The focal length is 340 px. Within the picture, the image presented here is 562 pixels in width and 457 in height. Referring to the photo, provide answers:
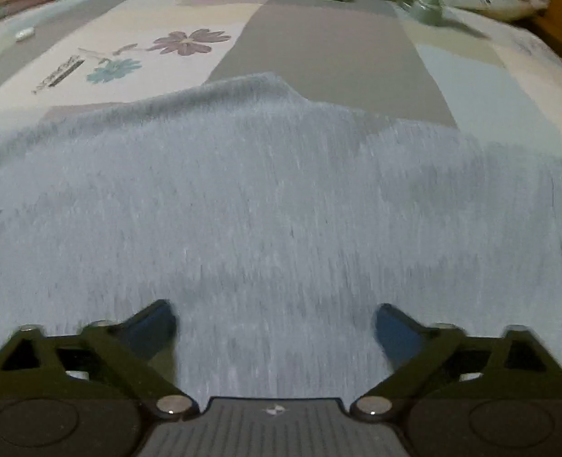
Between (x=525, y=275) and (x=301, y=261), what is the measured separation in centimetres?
12.8

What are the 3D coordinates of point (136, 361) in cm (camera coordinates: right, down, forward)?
(-3.4, 3.2, 7.1)

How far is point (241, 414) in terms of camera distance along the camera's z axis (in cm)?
5.5

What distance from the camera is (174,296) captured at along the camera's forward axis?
0.495 feet

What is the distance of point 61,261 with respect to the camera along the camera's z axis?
162mm

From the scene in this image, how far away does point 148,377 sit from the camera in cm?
6.5

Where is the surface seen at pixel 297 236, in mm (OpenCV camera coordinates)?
(8, 4, 173)

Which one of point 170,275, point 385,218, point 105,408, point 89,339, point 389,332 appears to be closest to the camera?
point 105,408

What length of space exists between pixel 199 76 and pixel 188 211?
0.193 metres

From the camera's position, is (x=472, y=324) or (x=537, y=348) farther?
(x=472, y=324)

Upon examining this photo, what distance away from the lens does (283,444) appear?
0.154ft

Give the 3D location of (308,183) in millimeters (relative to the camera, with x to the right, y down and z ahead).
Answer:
(16, -26, 197)

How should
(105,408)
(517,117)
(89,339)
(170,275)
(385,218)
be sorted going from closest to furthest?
1. (105,408)
2. (89,339)
3. (170,275)
4. (385,218)
5. (517,117)

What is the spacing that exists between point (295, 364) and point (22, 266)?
166 millimetres

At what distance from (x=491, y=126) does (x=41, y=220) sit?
378 millimetres

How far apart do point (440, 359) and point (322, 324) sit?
7.4 cm

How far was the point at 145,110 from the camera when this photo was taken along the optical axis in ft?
0.819

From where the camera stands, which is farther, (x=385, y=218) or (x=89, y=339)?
(x=385, y=218)

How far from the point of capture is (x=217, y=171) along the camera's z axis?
0.673ft

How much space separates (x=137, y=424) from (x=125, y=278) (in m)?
0.121

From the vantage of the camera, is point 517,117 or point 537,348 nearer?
point 537,348

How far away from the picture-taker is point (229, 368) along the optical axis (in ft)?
0.426

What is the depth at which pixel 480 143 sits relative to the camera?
0.210m
